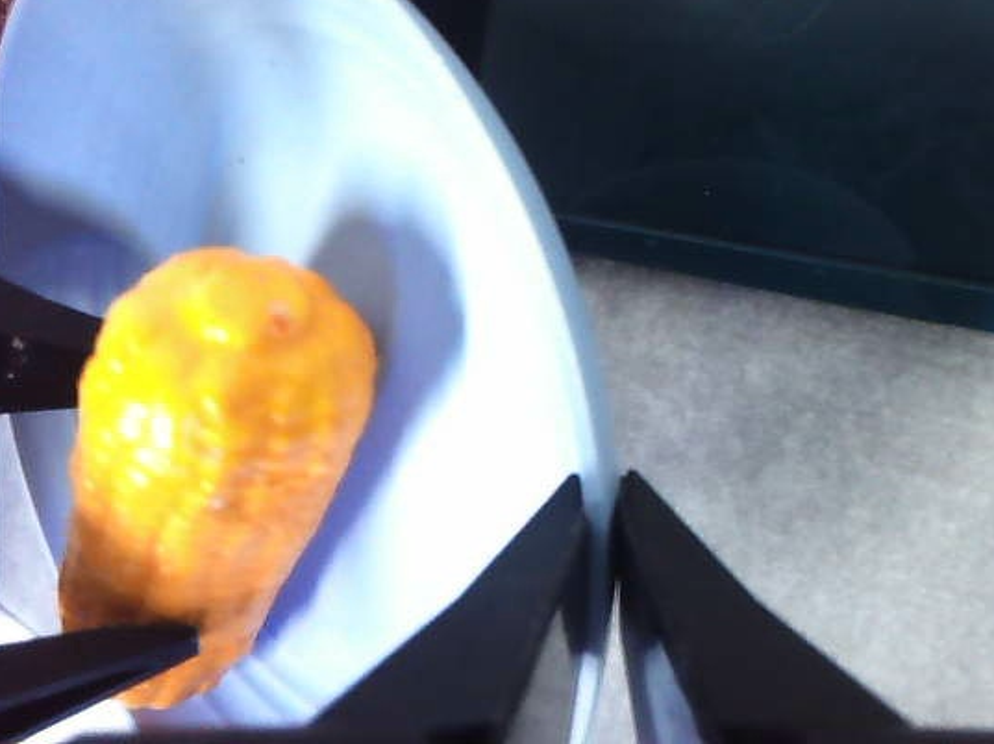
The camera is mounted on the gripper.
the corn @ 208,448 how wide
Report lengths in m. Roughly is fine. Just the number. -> 0.05
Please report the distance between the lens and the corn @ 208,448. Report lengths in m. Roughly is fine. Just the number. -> 0.14
